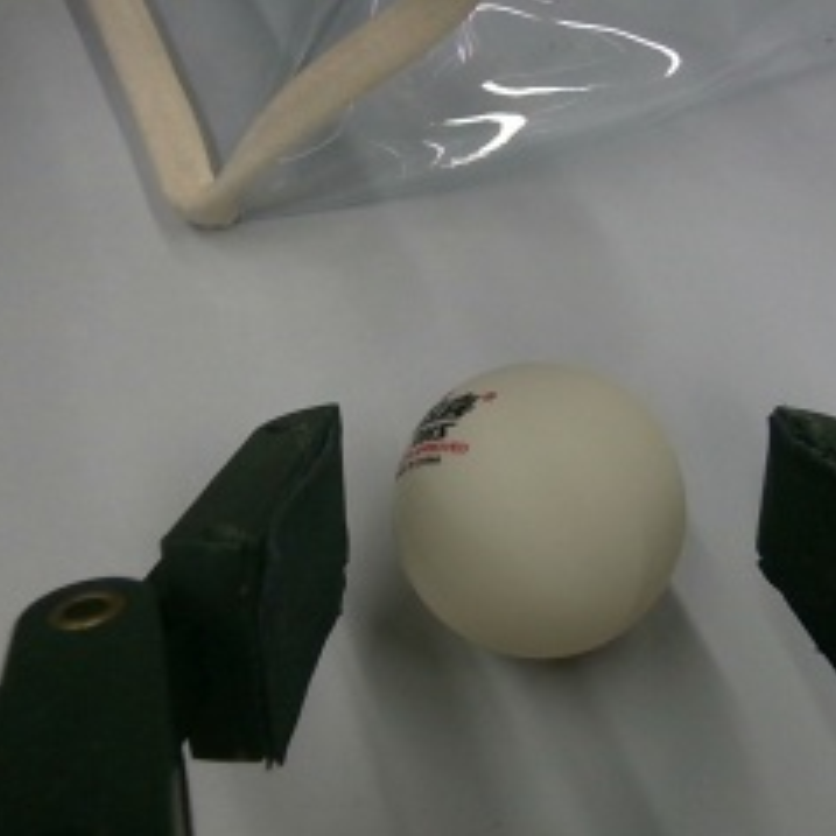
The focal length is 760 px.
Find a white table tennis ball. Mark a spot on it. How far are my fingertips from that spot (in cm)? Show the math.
Where the fingertips would meet: pixel (552, 459), depth ≈ 11.2 cm
White table tennis ball: pixel (536, 477), depth ≈ 8.8 cm
Forward = object depth − fingertip depth = 8.8 − 11.2 = -2.4 cm
Right of the fingertips ≈ -0.4 cm
Down from the fingertips ≈ 0.1 cm
Distance = √(forward² + right² + down²) = √((-2.4)² + (-0.4)² + 0.1²) = 2.4 cm
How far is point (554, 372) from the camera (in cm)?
9.9
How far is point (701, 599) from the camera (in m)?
0.12
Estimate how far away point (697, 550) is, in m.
0.12
